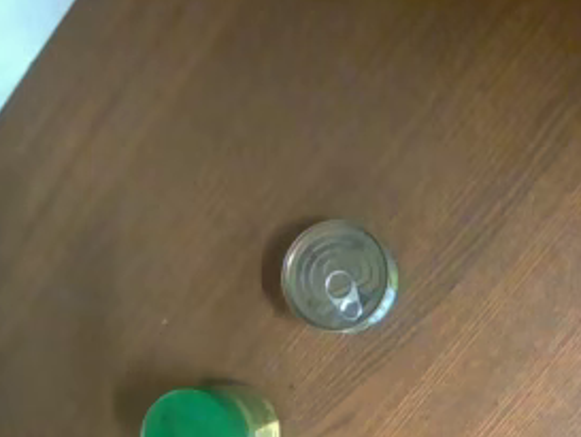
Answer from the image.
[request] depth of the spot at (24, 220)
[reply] about 599 millimeters
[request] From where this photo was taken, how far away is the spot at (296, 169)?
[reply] about 523 millimeters
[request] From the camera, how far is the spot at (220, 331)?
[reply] about 518 millimeters
